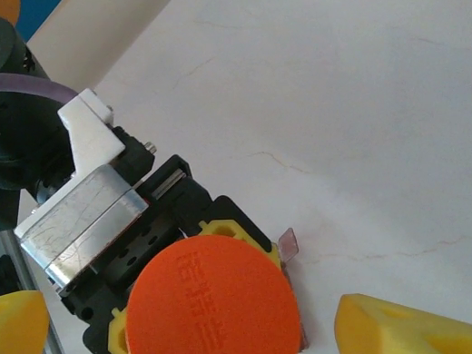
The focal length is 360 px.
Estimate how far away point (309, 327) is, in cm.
37.1
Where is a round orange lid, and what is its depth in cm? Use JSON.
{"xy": [212, 326], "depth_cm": 9.5}
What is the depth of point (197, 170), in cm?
52.2
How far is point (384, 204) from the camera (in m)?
0.379
